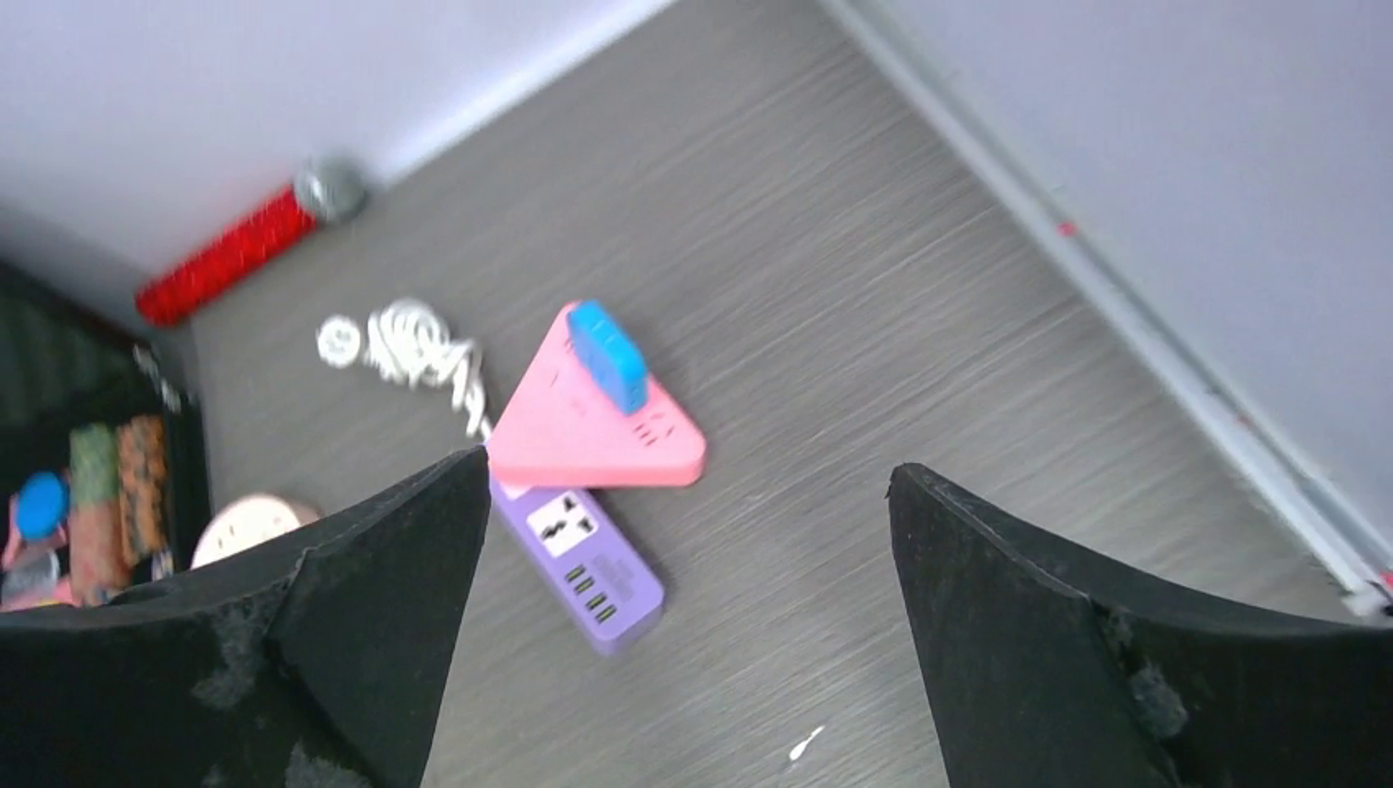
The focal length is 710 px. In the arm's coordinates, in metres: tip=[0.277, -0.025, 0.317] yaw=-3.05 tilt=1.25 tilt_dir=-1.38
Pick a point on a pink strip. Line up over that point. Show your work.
Pink strip: pixel (575, 430)
Going straight down, the gripper lands at: (843, 595)
Error right in the picture ~ -0.156 m
Error up in the picture ~ 0.101 m
Picture right, in the arm's axes = (cos(yaw), sin(yaw)) = (cos(-3.05), sin(-3.05)) = (-0.996, -0.091)
Picture up, in the arm's axes = (-sin(yaw), cos(yaw)) = (0.091, -0.996)
Move = error right * picture right + error up * picture up = -0.156 * (-0.996, -0.091) + 0.101 * (0.091, -0.996) = (0.165, -0.086) m
New position = tip + move = (0.277, -0.025) + (0.165, -0.086) = (0.442, -0.111) m
Distance to move = sqrt(0.165**2 + (-0.086)**2) = 0.186 m
Already lined up (within 0.02 m)? 0.186 >= 0.02, so no
